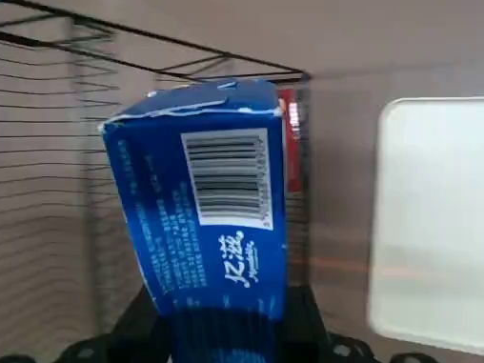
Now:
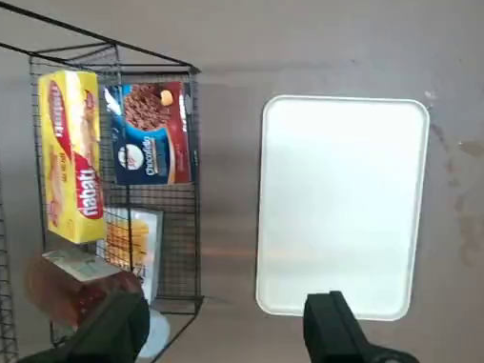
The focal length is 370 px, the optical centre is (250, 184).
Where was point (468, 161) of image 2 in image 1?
out of view
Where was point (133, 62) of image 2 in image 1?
[248, 72]
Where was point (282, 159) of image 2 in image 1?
[401, 168]
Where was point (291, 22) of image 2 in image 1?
[413, 16]
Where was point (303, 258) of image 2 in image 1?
[425, 278]
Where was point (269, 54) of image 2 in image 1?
[387, 54]
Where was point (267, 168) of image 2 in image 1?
[384, 177]
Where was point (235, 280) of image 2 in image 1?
[346, 295]
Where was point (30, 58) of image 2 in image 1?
[157, 75]
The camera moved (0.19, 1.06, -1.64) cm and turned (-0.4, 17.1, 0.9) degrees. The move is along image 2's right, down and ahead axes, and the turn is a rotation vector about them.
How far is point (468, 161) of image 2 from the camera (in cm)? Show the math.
Same point in image 1: out of view, so can't triangulate
Depth by eye ≈ 60.1 cm
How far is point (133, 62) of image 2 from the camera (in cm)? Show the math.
Same point in image 1: (248, 72)
Lens distortion: small
Without the rotation = (248, 72) rotated by (0.4, -17.1, -0.9) degrees = (132, 65)
Disparity in y = 65 − 62 = 3 px, too small to triangulate
Depth by eye ≈ 60.4 cm
